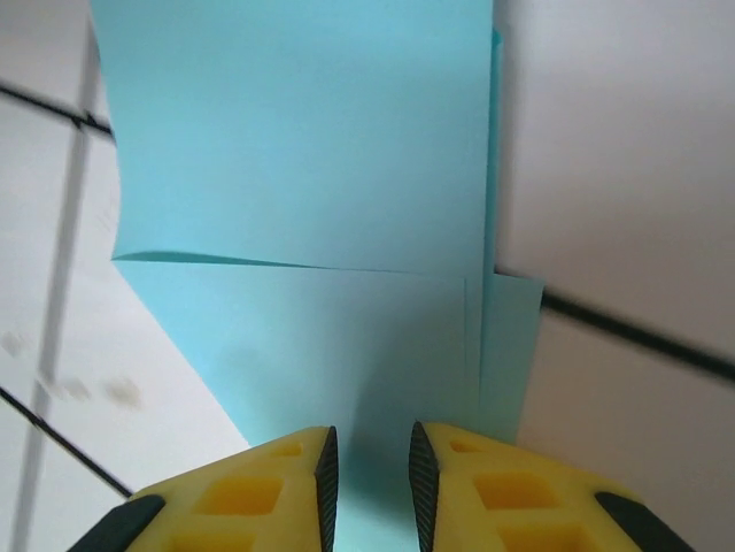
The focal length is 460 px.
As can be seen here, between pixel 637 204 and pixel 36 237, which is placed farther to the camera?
pixel 36 237

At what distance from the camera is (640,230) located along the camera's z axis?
74mm

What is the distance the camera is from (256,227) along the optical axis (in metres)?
0.104

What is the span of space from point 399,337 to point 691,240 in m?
0.053

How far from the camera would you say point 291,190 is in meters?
0.099

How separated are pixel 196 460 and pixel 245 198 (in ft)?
0.235

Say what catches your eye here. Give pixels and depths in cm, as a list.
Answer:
- paper (311, 173): 9.6 cm

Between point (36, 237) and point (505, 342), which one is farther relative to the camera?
point (36, 237)

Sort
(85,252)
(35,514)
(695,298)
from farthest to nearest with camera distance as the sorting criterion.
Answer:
(35,514) → (85,252) → (695,298)

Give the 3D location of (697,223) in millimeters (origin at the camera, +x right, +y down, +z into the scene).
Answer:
(52, -9, 70)

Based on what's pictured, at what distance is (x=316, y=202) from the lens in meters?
0.097

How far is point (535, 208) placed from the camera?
80 mm

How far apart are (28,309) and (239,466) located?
0.391ft

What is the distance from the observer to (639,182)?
0.073m

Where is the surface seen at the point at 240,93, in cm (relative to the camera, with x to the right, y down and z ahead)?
(-2.9, -4.2, 10.2)

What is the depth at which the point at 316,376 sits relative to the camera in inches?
4.00

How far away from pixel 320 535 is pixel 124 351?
0.275 feet

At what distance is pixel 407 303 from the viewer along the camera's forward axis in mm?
90
